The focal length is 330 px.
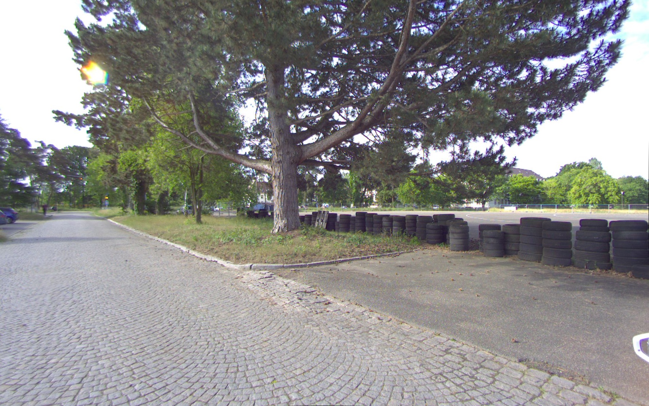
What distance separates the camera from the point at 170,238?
1422 centimetres

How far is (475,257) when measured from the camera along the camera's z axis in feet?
30.2

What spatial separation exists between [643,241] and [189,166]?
2486 centimetres

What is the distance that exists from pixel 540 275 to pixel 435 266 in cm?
213

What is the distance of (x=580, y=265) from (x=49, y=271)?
12437 mm

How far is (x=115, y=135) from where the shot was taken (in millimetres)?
16912

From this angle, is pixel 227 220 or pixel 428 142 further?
pixel 227 220

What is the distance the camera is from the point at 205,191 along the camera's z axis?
24721 mm

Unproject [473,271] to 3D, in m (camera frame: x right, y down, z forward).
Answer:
(3.27, 1.42, 7.46)

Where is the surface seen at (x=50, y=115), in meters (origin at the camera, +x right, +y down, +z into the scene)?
(-24.93, -7.76, 30.04)

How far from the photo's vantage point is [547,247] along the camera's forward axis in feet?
28.4

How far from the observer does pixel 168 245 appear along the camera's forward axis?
499 inches

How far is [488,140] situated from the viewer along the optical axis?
1190 centimetres

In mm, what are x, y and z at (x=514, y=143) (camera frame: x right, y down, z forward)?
(6632, -2101, 11790)

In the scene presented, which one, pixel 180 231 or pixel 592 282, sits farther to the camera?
pixel 180 231

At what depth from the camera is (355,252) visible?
9672mm

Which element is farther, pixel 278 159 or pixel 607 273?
pixel 278 159

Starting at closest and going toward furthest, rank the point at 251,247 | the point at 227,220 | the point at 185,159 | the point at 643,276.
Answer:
the point at 643,276 → the point at 251,247 → the point at 185,159 → the point at 227,220

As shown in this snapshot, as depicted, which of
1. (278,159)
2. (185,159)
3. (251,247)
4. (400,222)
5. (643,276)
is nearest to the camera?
(643,276)

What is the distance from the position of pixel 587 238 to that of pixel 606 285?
8.09ft

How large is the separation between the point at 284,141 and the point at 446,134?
6.75 metres

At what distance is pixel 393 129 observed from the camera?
8.43 meters

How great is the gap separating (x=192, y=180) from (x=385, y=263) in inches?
661
